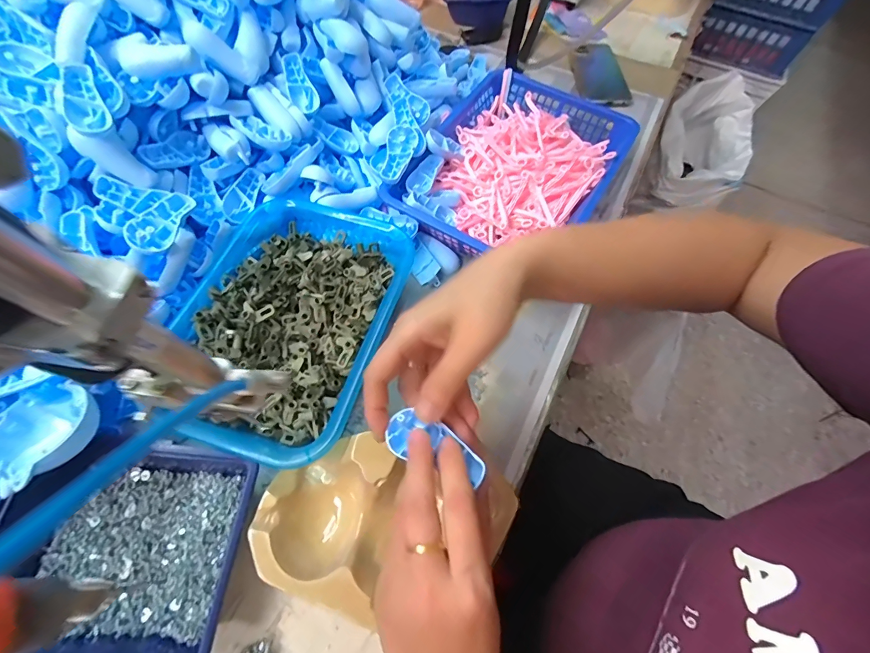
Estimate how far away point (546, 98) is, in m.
0.454
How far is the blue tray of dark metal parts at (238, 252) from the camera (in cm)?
38.2
